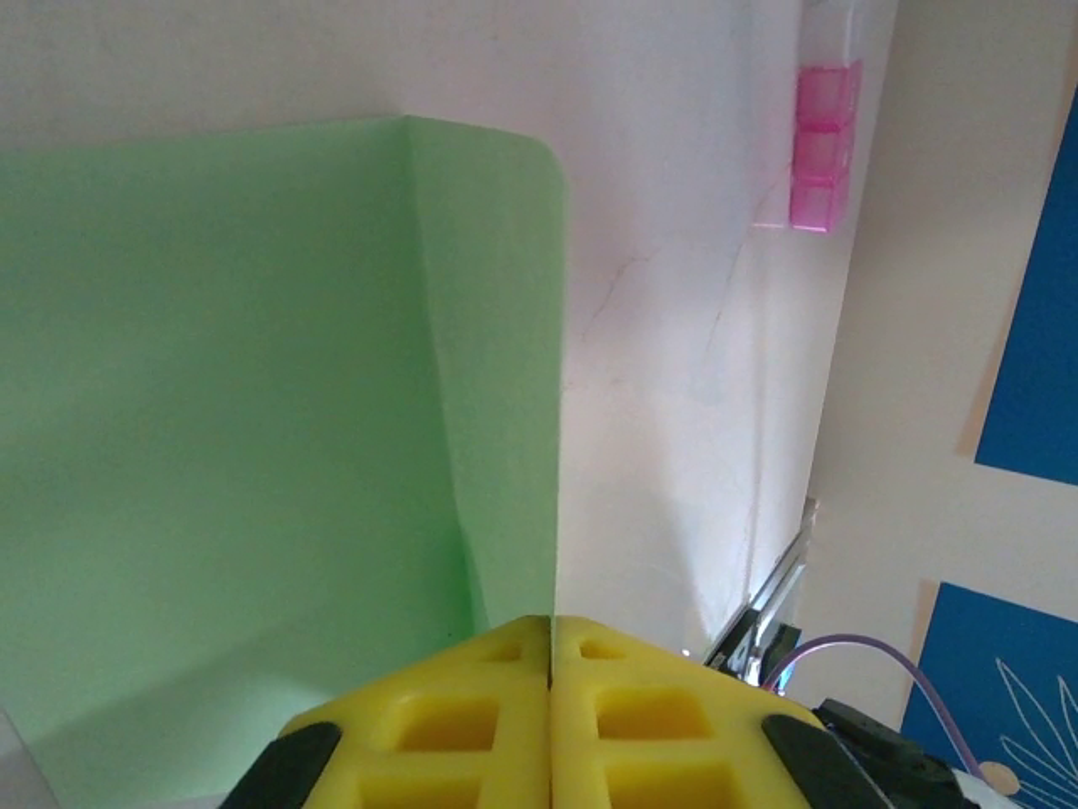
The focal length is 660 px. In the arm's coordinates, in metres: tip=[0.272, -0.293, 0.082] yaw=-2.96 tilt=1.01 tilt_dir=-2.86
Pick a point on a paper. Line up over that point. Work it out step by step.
Paper: at (219, 423)
Going straight down, the gripper lands at: (265, 525)
Error right in the picture ≈ -0.005 m
Error up in the picture ≈ 0.023 m
Picture right, in the arm's axes = (cos(yaw), sin(yaw)) = (cos(-2.96), sin(-2.96)) = (-0.984, -0.181)
Picture up, in the arm's axes = (-sin(yaw), cos(yaw)) = (0.181, -0.984)
Move = error right × picture right + error up × picture up = -0.005 × (-0.984, -0.181) + 0.023 × (0.181, -0.984) = (0.009, -0.022) m
New position = tip + move = (0.272, -0.293) + (0.009, -0.022) = (0.281, -0.315) m
Distance to move = √(0.009² + (-0.022)²) = 0.024 m
Lined up already (within 0.02 m)? 0.024 ≥ 0.02, so no
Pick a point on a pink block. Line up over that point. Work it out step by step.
Pink block: at (826, 144)
Going straight down, the gripper lands at: (265, 525)
Error right in the picture ≈ 0.341 m
Error up in the picture ≈ 0.069 m
Picture right, in the arm's axes = (cos(yaw), sin(yaw)) = (cos(-2.96), sin(-2.96)) = (-0.984, -0.181)
Picture up, in the arm's axes = (-sin(yaw), cos(yaw)) = (0.181, -0.984)
Move = error right × picture right + error up × picture up = 0.341 × (-0.984, -0.181) + 0.069 × (0.181, -0.984) = (-0.323, -0.130) m
New position = tip + move = (0.272, -0.293) + (-0.323, -0.130) = (-0.051, -0.423) m
Distance to move = √((-0.323)² + (-0.130)²) = 0.348 m
Lined up already (within 0.02 m)? 0.348 ≥ 0.02, so no
